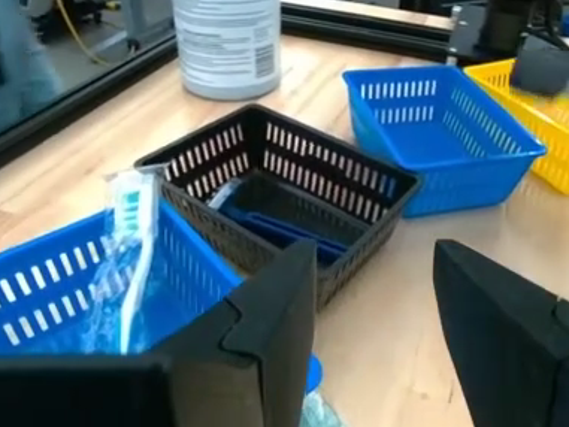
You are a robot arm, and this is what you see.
the blue tray located at x=430, y=124 distance (gripper tips) (millimeters): 376
